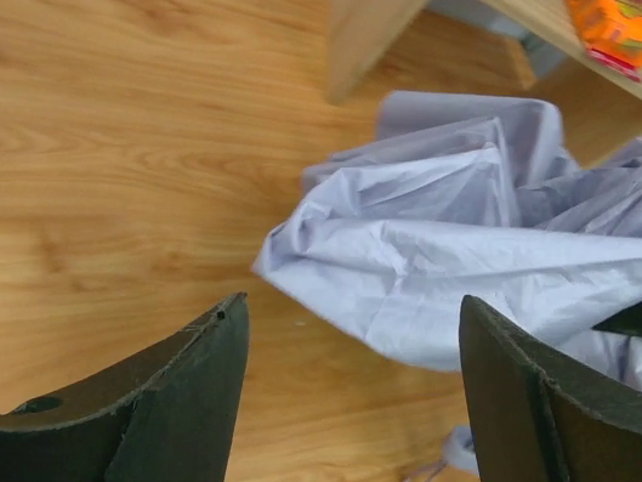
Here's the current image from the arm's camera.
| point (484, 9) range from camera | 87.7 cm |
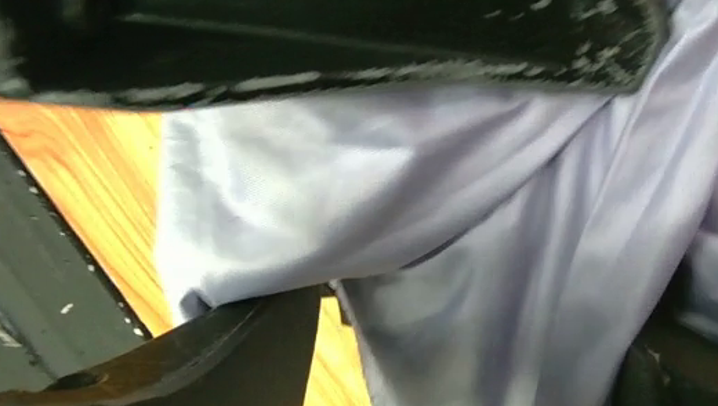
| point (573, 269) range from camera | 9.9 cm |
